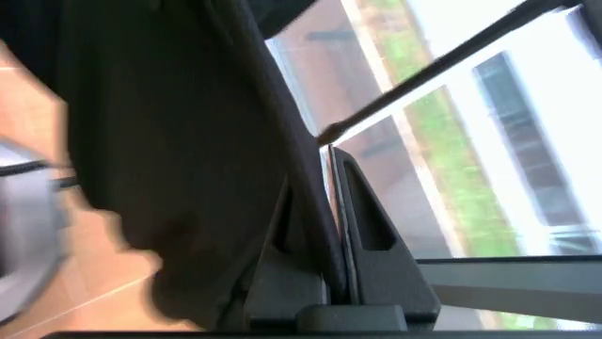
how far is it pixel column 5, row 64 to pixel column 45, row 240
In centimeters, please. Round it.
66 centimeters
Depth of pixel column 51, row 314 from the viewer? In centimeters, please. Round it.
89 centimeters
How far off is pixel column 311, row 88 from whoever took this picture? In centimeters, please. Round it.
146 centimeters
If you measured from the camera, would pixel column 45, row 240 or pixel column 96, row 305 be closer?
pixel column 45, row 240
